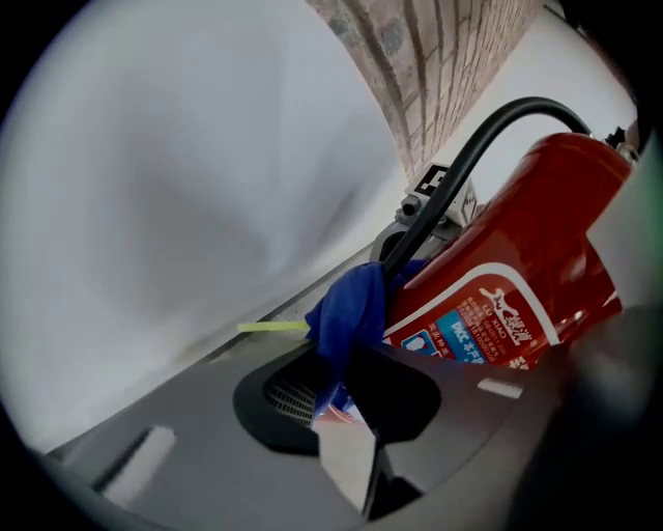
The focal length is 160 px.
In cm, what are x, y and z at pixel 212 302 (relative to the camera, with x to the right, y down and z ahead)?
(-10.3, 3.5, 11.8)

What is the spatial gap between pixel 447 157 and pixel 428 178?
0.76m

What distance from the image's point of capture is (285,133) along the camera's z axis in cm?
8.5

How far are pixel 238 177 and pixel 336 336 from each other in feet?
0.37

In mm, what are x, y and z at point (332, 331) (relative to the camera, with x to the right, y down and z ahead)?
(2, 42, 91)

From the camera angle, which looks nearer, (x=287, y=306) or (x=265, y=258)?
(x=265, y=258)

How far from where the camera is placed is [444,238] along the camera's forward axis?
0.17m

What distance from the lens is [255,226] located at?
11.5cm

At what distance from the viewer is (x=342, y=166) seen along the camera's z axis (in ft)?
0.53

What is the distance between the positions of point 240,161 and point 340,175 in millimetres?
121

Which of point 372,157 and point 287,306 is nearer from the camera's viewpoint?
point 372,157

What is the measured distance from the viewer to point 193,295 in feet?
0.31

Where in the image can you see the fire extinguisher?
[548, 208]

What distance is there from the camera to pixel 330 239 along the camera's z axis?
0.850 feet

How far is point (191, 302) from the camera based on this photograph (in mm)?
96

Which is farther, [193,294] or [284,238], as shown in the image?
[284,238]

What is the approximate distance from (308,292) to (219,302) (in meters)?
0.26

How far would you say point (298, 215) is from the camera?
154mm
